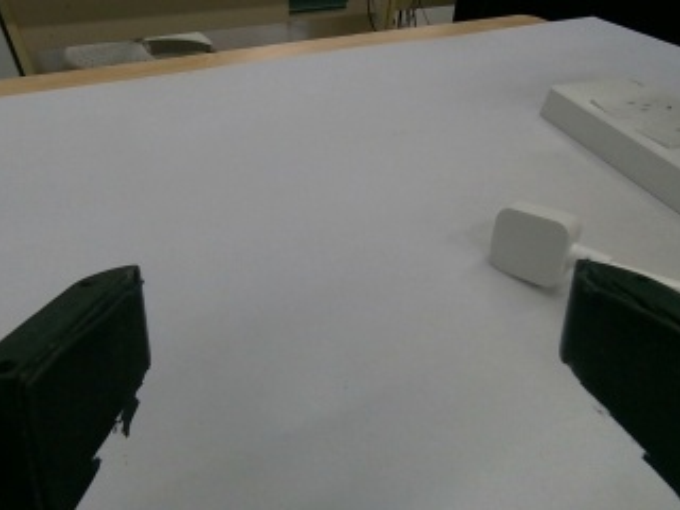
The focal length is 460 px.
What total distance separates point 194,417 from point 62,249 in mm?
127

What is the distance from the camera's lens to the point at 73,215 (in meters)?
0.25

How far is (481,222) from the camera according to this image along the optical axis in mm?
277

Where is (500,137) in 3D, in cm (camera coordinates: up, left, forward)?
(9.0, -12.1, 35.9)

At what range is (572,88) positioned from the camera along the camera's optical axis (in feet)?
1.25

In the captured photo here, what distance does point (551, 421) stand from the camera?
0.605 ft

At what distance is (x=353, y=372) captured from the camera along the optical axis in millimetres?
193

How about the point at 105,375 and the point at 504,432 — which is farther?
the point at 504,432

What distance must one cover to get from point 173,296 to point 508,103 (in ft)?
1.09

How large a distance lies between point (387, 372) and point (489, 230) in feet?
0.39

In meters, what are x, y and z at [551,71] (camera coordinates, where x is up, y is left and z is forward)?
(0.182, -0.209, 0.471)

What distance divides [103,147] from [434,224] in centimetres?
22.9

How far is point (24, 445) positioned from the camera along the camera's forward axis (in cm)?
5.5

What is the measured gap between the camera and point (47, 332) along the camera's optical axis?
2.49 inches

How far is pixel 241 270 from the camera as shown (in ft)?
0.76

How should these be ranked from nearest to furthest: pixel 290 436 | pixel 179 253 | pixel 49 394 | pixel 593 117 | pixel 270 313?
pixel 49 394
pixel 290 436
pixel 270 313
pixel 179 253
pixel 593 117

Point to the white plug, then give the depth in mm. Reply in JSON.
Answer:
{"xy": [536, 245], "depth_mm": 231}

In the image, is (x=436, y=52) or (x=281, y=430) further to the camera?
(x=436, y=52)
